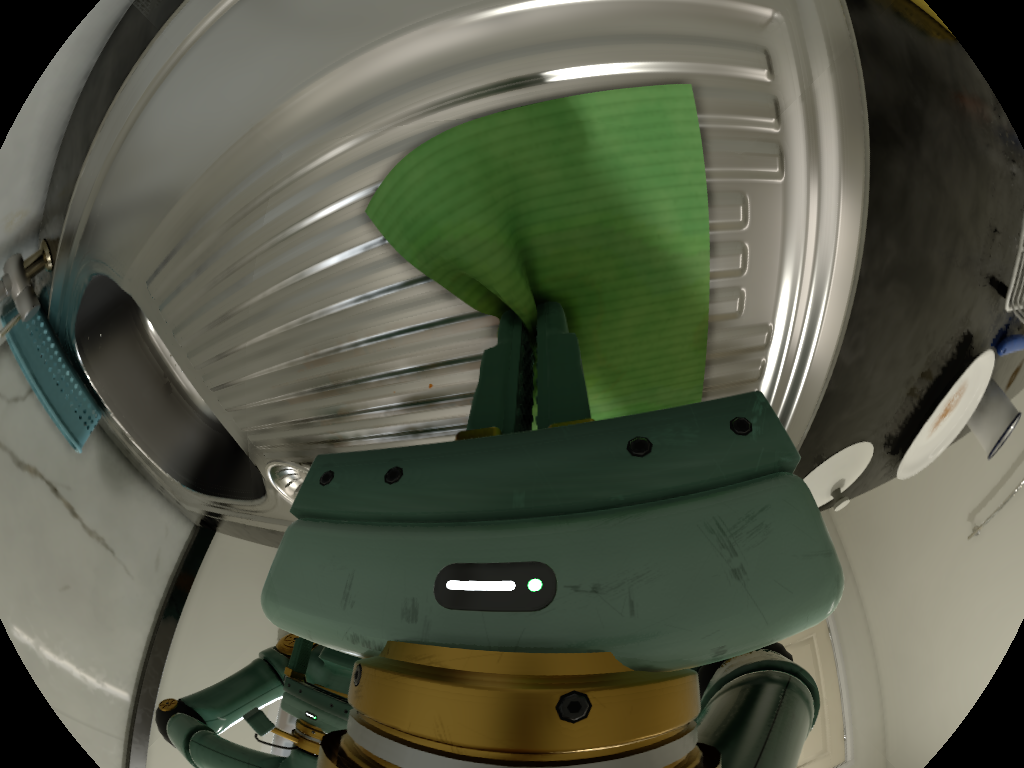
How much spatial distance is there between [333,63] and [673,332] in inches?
7.56

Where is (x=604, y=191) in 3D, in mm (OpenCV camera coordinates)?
(35, -73, 111)

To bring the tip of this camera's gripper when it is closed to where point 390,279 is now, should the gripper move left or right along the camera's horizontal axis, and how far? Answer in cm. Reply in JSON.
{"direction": "left", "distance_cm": 6.6}

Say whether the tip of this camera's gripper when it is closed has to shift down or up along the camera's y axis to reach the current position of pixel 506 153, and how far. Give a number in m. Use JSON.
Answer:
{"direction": "up", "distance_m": 0.054}

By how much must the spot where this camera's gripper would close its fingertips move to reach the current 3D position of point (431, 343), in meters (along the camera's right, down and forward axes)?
(-0.051, 0.006, 0.016)

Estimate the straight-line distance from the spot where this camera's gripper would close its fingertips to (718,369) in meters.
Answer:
0.106

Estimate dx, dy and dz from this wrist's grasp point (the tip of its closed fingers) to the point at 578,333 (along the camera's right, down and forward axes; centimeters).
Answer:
(2.0, 0.3, 0.2)

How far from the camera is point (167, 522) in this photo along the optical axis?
0.427m

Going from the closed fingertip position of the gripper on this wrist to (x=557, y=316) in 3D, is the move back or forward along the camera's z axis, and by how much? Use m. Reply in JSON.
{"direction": "back", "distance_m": 0.021}

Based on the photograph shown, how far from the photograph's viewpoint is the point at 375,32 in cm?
7.1

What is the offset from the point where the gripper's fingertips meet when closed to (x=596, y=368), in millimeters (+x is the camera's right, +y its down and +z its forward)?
(31, 19, 14)

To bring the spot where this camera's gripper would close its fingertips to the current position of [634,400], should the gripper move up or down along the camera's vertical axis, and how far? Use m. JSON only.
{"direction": "down", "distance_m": 0.035}

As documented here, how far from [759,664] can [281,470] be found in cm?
40.2

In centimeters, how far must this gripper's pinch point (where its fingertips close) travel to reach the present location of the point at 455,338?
4.0

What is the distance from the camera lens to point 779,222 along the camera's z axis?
10.9cm

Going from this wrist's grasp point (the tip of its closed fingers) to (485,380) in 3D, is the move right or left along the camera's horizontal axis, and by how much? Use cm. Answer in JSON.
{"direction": "left", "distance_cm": 1.9}

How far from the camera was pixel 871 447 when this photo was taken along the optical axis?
19.1 cm

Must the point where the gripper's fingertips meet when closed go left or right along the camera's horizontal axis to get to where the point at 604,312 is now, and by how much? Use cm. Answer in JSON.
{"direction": "right", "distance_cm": 3.0}

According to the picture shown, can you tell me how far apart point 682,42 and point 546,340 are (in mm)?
133

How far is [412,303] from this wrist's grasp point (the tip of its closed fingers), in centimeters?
5.8
